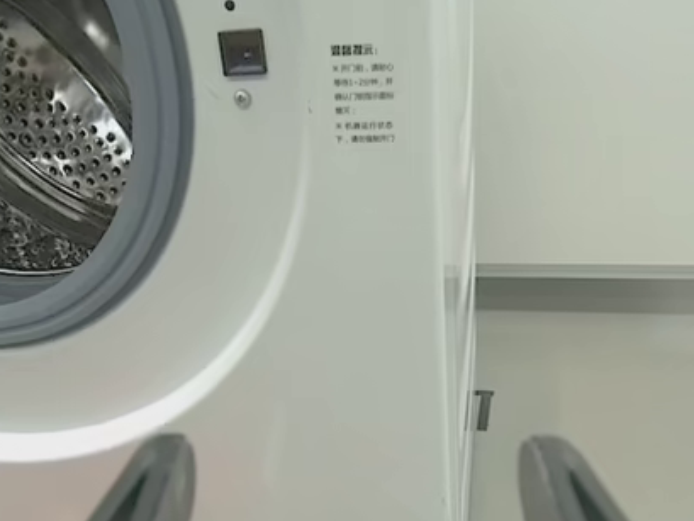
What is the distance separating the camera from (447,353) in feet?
1.586

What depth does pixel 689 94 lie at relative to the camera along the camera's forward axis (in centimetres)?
98.5

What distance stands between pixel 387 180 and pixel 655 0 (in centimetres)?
65.3

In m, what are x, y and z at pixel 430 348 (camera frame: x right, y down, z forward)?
(0.046, 0.048, 0.458)

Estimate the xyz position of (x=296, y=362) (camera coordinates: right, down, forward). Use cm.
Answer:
(-2.9, 5.8, 47.2)

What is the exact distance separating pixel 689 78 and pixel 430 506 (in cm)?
67.4

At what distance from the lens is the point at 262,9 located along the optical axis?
426 millimetres

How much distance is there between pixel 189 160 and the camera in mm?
461

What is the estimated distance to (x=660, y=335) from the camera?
1.077 m

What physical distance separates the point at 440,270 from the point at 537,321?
0.719 metres

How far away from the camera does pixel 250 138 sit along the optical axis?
0.449 m

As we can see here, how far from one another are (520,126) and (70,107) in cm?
50.6

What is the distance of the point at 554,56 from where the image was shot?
100.0 centimetres

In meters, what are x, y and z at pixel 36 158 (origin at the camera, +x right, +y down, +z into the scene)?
(-0.325, -0.104, 0.902)

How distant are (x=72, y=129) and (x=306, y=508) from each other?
532mm

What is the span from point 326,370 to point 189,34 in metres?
0.186

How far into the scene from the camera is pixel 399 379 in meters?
0.469

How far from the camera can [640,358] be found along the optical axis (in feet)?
3.362
